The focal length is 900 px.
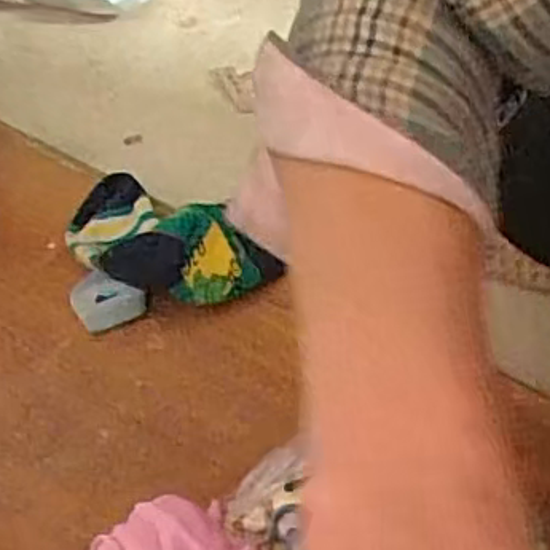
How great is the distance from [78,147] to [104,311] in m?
0.185

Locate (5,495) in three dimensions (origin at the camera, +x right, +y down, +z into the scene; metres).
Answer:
(-0.163, 0.133, 0.543)

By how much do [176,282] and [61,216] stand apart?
12.1cm

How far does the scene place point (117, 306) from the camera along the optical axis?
1.981ft

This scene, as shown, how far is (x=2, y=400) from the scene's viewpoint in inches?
22.82

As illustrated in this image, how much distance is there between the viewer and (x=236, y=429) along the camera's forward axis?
56.2 centimetres

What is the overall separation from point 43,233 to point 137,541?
31.8 centimetres

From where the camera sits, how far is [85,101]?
2.500 ft

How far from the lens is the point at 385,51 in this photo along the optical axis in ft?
0.935

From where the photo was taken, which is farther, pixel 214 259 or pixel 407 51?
pixel 214 259

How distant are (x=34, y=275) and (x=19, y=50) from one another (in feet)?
0.822

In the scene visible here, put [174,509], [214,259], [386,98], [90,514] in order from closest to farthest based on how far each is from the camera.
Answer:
[386,98], [174,509], [90,514], [214,259]

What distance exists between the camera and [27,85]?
2.503ft

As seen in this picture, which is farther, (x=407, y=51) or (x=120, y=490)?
(x=120, y=490)

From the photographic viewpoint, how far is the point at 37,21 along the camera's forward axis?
2.663ft

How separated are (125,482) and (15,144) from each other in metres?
0.285

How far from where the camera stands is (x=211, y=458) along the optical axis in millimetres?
554

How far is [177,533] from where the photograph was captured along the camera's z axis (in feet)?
1.211

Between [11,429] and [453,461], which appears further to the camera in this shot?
[11,429]

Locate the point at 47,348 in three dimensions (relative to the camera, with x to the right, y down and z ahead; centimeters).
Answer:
(-15.2, 4.9, 60.5)

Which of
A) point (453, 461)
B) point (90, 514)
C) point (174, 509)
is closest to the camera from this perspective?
point (453, 461)

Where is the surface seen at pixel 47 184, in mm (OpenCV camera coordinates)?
(-168, -66, 678)

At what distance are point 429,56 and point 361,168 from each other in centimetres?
4.8
